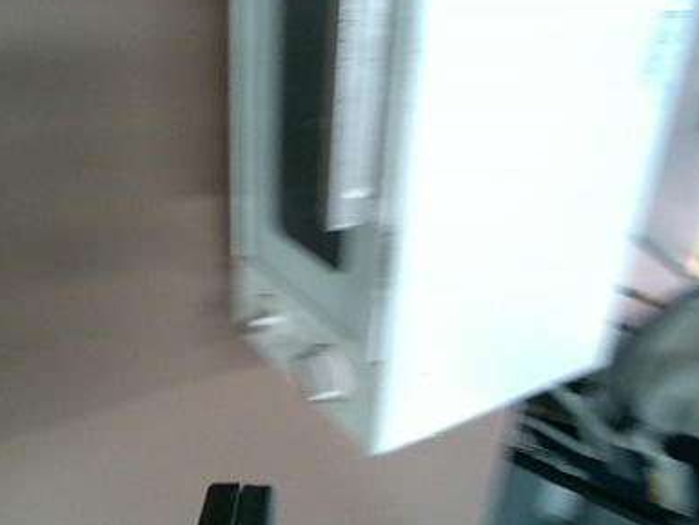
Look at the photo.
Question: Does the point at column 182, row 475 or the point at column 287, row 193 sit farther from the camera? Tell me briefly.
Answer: The point at column 182, row 475 is the more distant one.

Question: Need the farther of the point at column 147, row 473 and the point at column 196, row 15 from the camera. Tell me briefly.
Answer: The point at column 147, row 473, by depth.

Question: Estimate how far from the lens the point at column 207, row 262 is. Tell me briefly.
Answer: It's 53.4 cm away.

